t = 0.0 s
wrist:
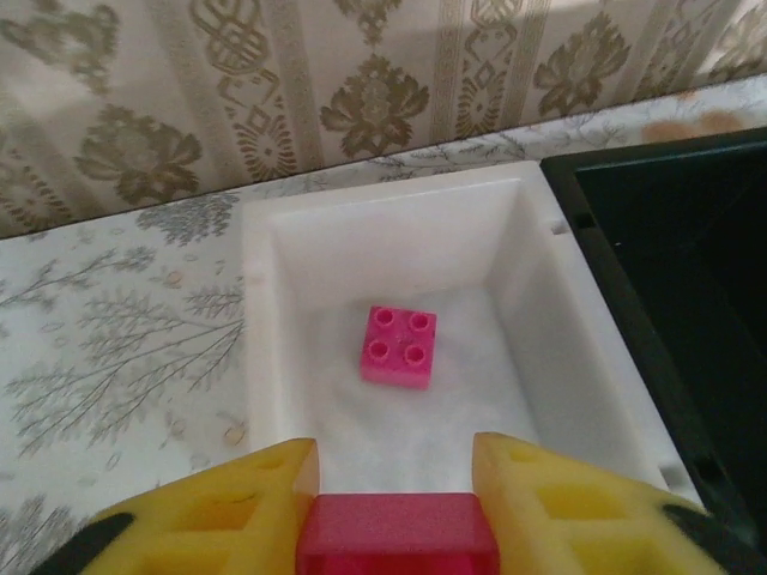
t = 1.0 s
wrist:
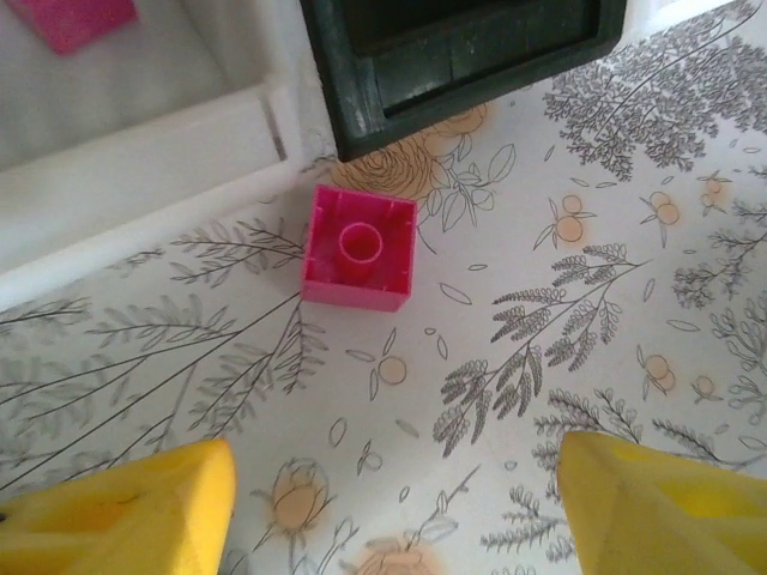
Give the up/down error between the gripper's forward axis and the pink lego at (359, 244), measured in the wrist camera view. 0.021 m up
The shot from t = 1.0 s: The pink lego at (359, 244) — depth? 0.145 m
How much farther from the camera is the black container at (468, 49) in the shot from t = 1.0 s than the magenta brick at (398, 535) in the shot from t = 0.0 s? 0.075 m
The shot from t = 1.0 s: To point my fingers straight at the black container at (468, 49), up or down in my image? up
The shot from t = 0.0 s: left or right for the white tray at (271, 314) left
